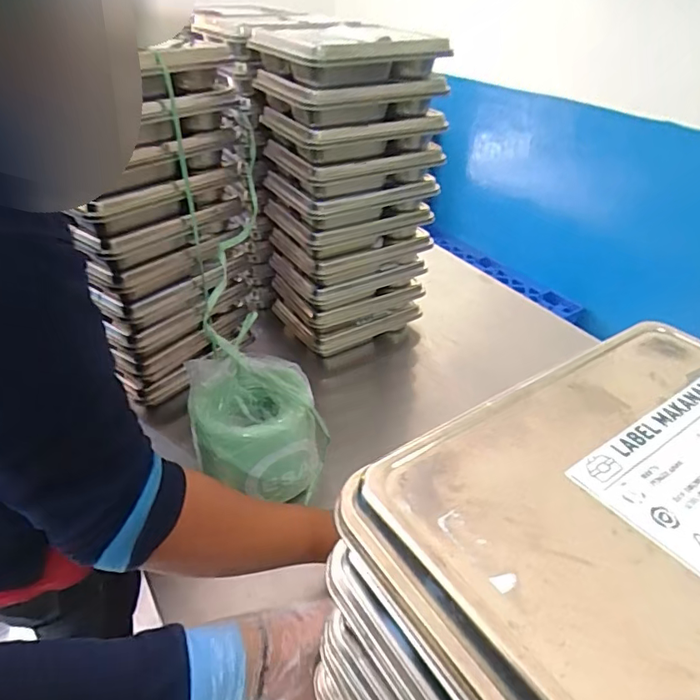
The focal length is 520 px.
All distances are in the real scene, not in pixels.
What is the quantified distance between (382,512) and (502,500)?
0.056 m

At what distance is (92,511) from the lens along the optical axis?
1.540 ft

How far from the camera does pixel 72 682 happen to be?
0.367m

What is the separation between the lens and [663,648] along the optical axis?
186 millimetres

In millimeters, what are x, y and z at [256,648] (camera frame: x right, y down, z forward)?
(-77, 246, 425)

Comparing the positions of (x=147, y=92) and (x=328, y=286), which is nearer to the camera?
(x=147, y=92)

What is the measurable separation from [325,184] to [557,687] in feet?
2.657

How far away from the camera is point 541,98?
248.8cm

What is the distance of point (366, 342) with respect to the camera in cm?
114.3

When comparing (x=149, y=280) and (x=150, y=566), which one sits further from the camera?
(x=149, y=280)

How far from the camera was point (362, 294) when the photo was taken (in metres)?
1.066

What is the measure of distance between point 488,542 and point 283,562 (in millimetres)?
436

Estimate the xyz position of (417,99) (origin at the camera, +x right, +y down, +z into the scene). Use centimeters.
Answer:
(11.5, -42.3, 87.4)

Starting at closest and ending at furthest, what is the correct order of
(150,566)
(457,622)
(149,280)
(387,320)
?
1. (457,622)
2. (150,566)
3. (149,280)
4. (387,320)

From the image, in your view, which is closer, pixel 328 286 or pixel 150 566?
pixel 150 566

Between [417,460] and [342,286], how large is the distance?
0.787 metres

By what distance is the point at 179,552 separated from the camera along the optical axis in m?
0.504

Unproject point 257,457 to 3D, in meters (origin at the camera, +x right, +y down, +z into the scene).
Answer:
(-0.129, 0.151, 0.724)

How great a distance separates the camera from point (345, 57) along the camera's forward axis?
766mm

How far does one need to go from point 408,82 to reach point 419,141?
9.5 cm

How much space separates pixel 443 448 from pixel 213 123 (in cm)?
72.6

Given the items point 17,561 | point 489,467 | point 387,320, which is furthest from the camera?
point 387,320

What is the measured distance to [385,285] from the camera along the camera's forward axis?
1081 millimetres
